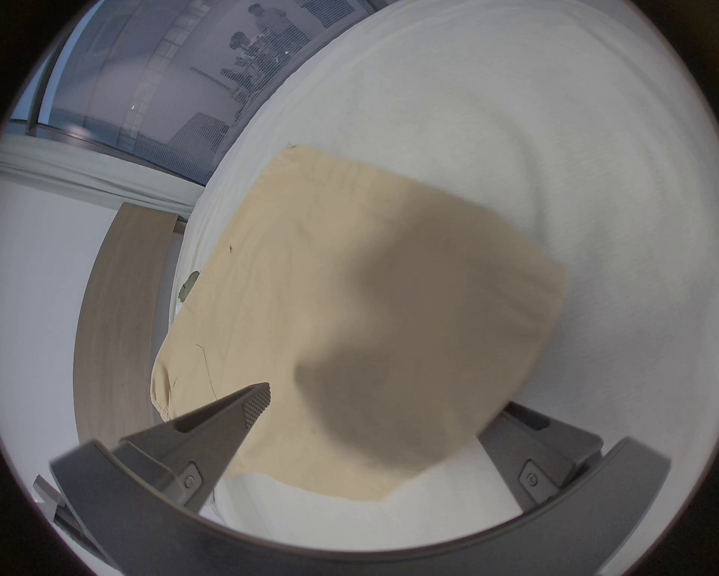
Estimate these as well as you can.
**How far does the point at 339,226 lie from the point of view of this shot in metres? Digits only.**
0.114

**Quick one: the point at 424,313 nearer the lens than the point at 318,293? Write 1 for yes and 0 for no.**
1

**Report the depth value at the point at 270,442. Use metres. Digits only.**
0.114

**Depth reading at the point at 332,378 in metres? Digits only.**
0.097

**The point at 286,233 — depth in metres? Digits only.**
0.141

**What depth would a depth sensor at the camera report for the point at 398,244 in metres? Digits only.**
0.092

